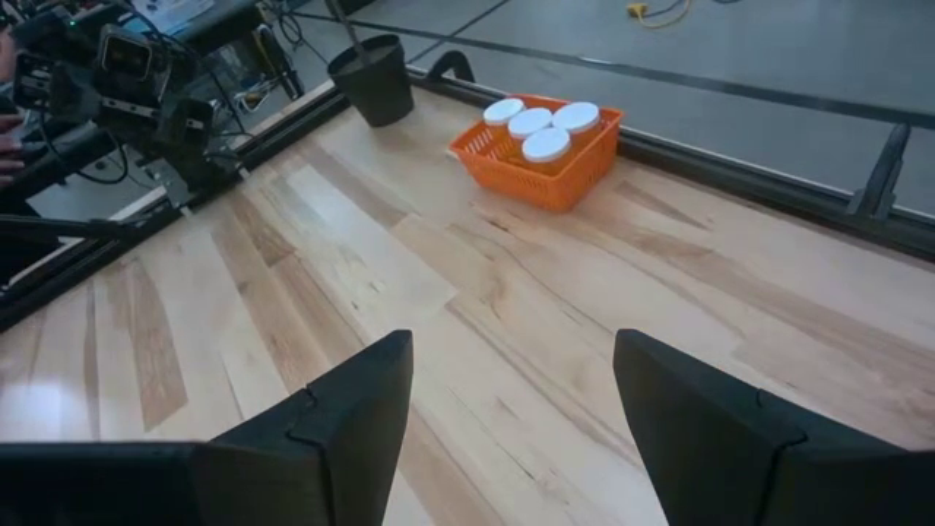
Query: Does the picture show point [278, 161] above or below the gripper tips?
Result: In the picture, point [278, 161] is above the gripper tips.
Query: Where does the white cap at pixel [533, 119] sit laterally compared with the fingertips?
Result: 54 mm to the right, more or less.
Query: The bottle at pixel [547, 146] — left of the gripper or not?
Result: Nope
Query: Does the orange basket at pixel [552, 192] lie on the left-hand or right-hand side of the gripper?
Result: For the orange basket at pixel [552, 192], it's right.
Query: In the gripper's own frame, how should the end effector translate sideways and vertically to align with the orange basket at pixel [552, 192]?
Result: Move the gripper 67 mm to the right and 36 mm down.
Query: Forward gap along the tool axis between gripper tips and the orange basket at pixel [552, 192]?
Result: 344 mm more.
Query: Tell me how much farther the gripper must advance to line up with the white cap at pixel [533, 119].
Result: Roughly 400 mm.
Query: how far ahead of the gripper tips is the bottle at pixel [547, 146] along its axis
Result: Still 350 mm.
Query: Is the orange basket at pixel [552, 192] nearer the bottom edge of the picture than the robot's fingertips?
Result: Nope.
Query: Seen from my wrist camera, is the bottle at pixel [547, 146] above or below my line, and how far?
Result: Move 5 mm up.
